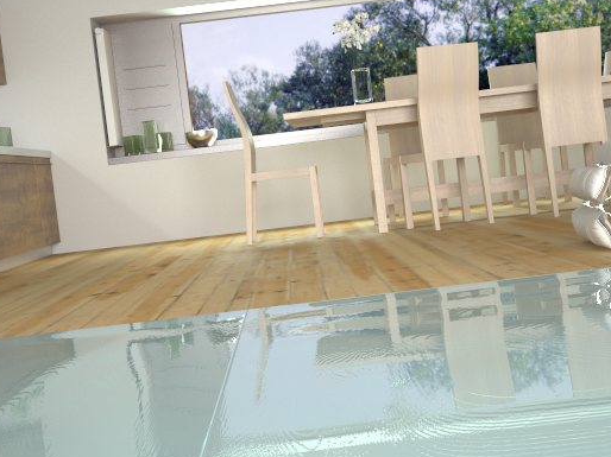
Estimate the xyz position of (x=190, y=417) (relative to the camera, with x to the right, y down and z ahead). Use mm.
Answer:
(-200, 330, 1839)

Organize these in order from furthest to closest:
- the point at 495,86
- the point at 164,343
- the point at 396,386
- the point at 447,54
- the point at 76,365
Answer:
the point at 495,86
the point at 447,54
the point at 164,343
the point at 76,365
the point at 396,386

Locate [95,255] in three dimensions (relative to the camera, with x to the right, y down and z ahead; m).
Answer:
(-1.45, 0.19, 7.30)

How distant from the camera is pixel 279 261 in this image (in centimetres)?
497

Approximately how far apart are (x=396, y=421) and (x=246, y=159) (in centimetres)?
492

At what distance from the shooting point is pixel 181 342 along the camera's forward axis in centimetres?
274

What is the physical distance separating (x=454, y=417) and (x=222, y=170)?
263 inches

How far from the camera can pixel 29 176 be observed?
747 centimetres

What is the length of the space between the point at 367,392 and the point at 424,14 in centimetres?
707

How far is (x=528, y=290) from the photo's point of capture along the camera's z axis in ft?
9.73

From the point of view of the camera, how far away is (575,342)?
211cm

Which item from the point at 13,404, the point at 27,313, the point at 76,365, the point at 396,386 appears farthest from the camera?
the point at 27,313

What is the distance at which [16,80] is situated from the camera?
8.14 m

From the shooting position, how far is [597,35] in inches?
227

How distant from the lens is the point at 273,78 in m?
8.60

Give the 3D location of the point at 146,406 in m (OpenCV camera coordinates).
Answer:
(-0.30, 0.33, 1.97)

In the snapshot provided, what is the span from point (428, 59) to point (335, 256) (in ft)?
4.96

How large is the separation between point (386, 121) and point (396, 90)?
1.49 metres

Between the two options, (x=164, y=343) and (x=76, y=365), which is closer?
(x=76, y=365)

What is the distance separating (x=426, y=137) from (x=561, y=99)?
2.56 ft

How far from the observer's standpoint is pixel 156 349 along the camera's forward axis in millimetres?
2667

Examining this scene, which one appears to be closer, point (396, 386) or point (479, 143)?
point (396, 386)
